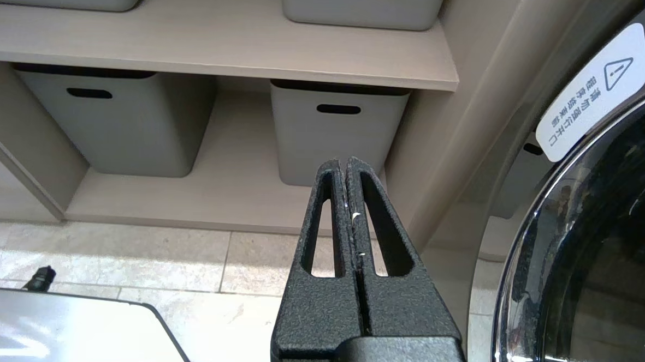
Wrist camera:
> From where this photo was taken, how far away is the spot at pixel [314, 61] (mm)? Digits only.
515
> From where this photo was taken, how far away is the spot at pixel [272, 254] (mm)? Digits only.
816
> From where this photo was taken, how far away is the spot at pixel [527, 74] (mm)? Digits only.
420
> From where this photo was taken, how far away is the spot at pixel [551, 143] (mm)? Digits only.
272
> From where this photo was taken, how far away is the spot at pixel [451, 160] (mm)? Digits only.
561
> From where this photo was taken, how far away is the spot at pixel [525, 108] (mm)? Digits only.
385
